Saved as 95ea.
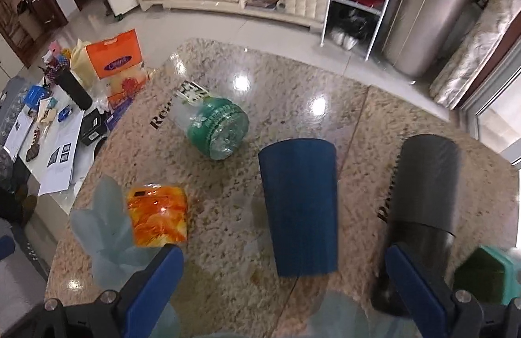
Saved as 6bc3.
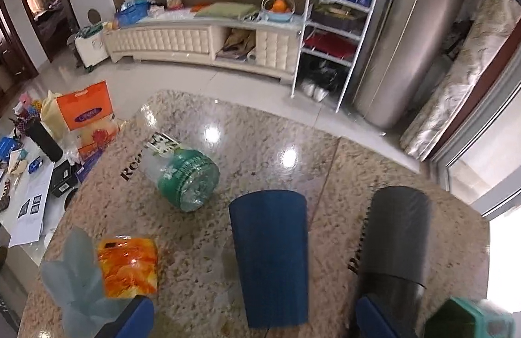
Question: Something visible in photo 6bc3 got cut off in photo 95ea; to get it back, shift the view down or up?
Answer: up

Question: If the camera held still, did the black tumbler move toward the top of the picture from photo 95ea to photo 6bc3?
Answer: no

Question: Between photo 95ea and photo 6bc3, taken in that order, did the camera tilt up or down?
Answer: up

